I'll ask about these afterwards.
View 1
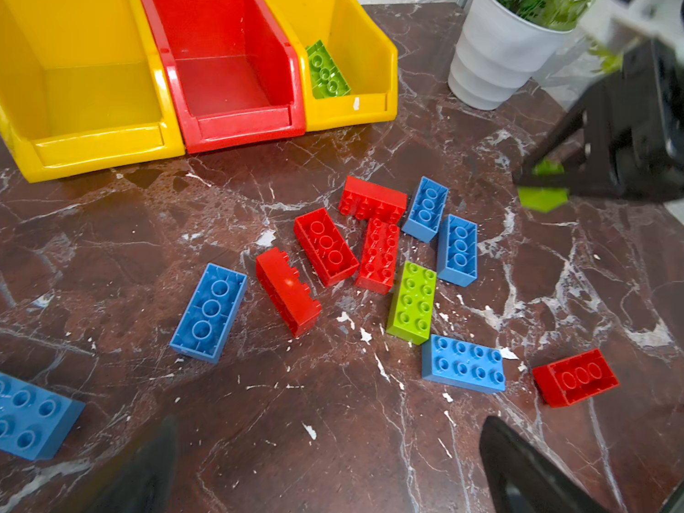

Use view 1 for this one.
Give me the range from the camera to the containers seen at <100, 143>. 24.4 centimetres.
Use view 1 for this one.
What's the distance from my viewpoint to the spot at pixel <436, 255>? 32.8 centimetres.
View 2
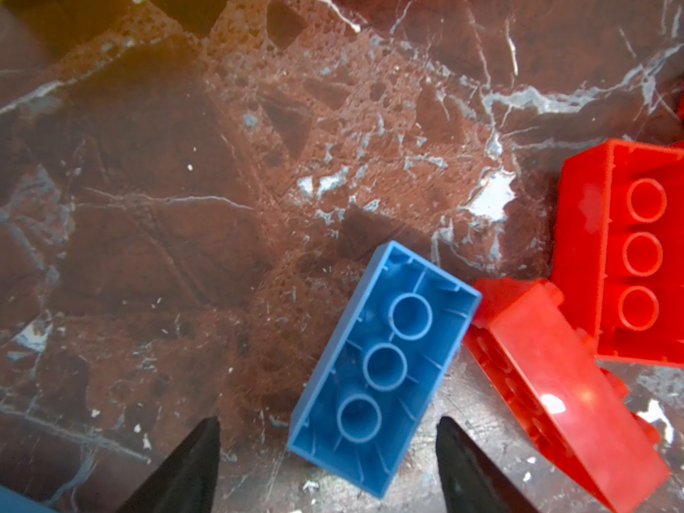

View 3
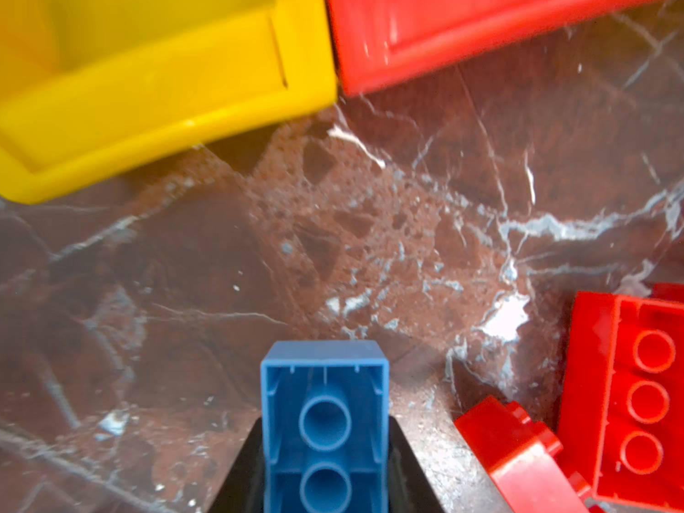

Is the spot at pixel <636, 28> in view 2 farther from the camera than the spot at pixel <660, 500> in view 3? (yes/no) Yes.
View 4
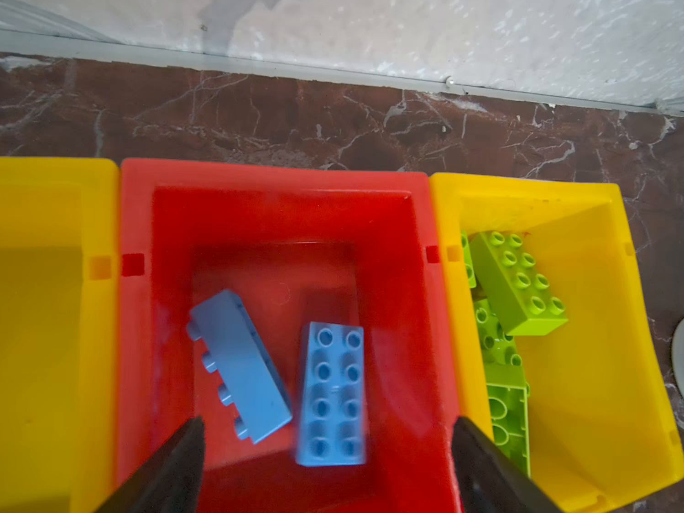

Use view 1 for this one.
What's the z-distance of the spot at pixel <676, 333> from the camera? 35.9 centimetres.
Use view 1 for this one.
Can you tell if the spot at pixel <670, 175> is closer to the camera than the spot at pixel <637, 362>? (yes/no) Yes.
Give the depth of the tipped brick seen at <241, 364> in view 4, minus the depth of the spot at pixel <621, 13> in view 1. -7.4 centimetres.
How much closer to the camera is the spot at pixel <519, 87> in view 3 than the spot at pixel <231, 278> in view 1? 11.4 centimetres.
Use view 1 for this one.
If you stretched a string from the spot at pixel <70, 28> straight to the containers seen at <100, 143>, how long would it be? 15.7 centimetres.
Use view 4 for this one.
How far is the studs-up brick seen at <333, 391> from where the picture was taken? 15.1 centimetres.
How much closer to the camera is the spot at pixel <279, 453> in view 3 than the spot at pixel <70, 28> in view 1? 21.6 centimetres.
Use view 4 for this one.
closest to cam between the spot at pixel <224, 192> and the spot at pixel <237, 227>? The spot at pixel <224, 192>.
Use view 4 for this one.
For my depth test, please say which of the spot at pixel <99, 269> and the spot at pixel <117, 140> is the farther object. The spot at pixel <117, 140>.
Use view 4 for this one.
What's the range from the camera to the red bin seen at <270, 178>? 11.5 centimetres.
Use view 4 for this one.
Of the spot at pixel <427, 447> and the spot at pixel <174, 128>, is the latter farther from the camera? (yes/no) Yes.
